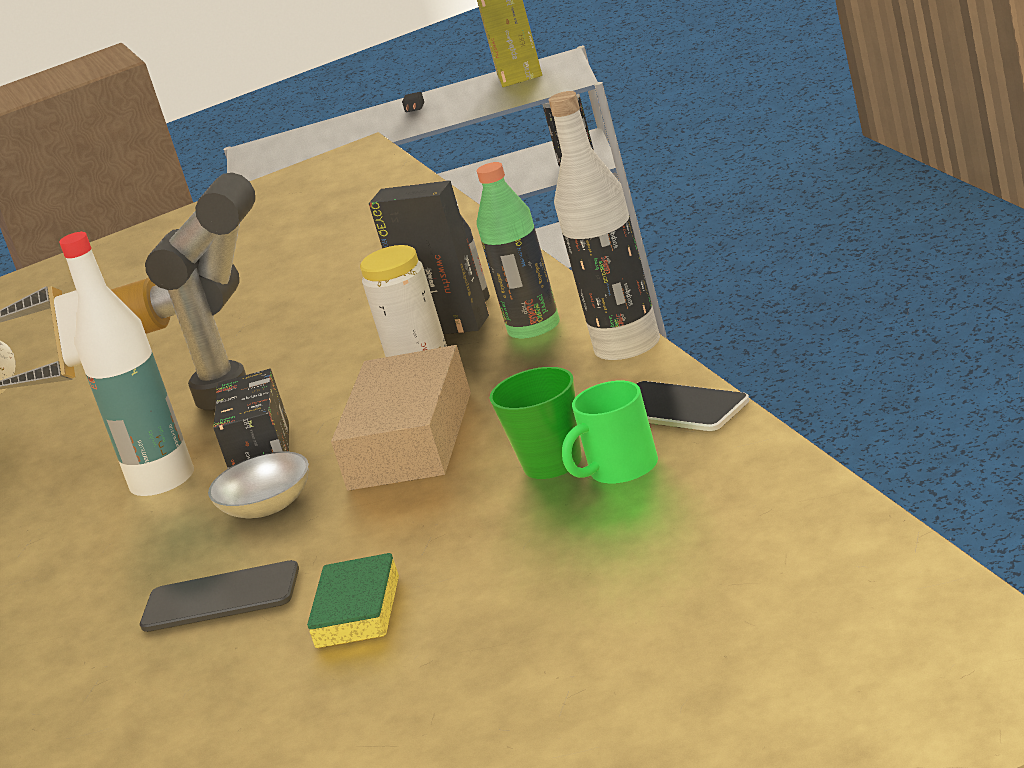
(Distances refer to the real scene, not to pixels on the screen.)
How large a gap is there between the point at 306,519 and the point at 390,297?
0.320m

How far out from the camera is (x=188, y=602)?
229.8cm

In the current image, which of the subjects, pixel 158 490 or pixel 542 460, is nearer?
pixel 542 460

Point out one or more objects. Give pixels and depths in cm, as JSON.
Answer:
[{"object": "sponge", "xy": [353, 600], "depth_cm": 217.6}, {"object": "bowl", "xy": [260, 484], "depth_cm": 249.2}]

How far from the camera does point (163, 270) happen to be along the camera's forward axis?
8.662 feet

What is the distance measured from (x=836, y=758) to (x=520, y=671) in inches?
13.39

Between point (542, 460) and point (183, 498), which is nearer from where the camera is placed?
point (542, 460)

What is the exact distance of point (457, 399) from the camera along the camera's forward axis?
2517mm

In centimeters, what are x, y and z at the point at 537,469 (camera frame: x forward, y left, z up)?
(234.9, -2.6, -8.7)

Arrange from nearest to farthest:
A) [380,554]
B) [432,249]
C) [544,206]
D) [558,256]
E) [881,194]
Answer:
[380,554] → [432,249] → [558,256] → [881,194] → [544,206]

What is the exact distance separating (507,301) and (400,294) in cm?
13.1

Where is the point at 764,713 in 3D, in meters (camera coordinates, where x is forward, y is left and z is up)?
(1.895, -0.208, -0.271)

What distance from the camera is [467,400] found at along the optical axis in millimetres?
2558

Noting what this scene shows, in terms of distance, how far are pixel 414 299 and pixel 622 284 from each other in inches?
9.88

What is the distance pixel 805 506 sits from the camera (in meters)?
2.172

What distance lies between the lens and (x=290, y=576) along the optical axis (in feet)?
7.518

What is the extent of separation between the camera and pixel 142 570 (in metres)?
2.402

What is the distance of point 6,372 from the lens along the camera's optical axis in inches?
111.19
